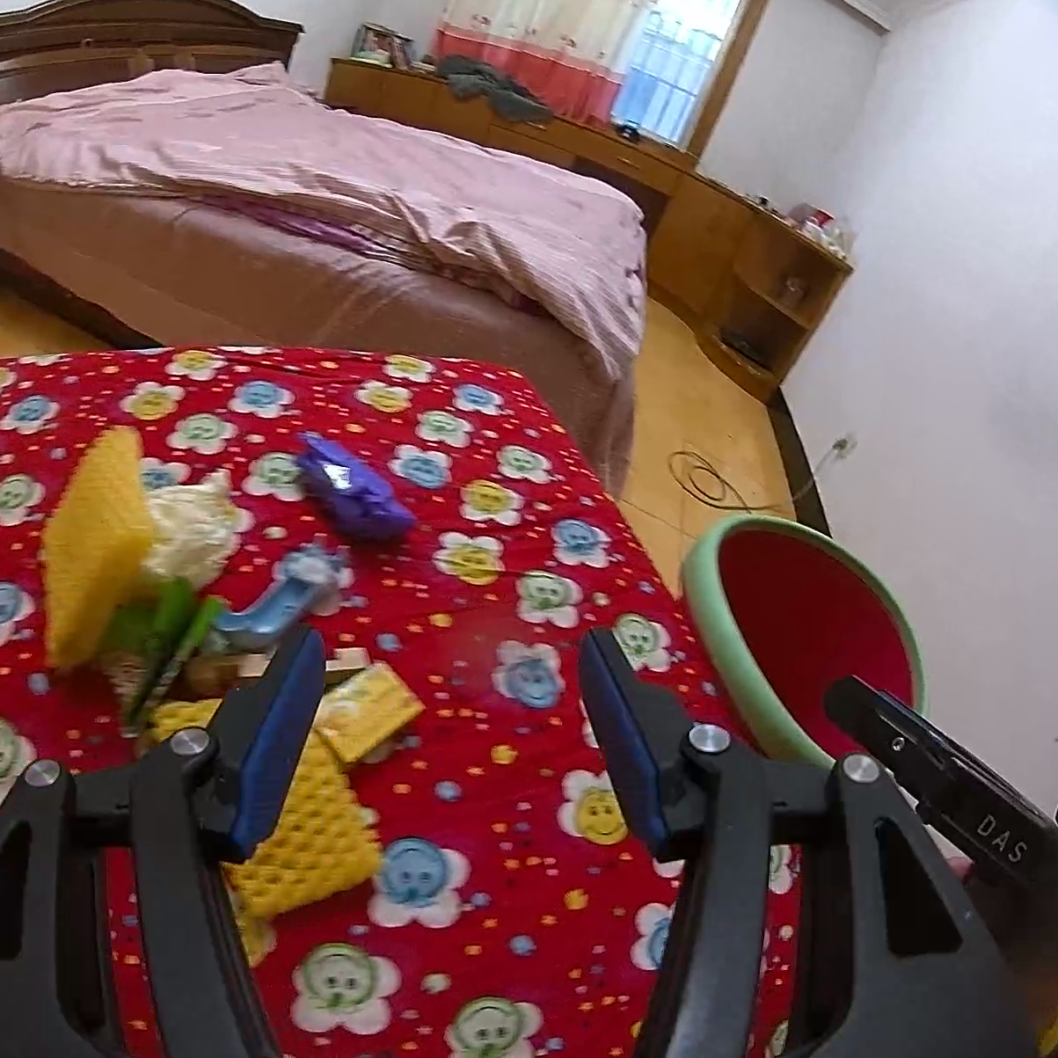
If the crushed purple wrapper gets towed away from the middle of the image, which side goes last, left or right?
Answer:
right
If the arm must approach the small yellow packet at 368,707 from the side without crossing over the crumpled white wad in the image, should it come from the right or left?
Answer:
right
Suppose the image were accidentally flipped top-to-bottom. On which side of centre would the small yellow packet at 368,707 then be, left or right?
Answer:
left
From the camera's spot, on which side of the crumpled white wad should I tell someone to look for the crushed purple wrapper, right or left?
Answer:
right
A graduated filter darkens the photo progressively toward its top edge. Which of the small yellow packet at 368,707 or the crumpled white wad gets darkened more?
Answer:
the crumpled white wad
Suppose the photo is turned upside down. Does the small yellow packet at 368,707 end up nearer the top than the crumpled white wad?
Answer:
yes
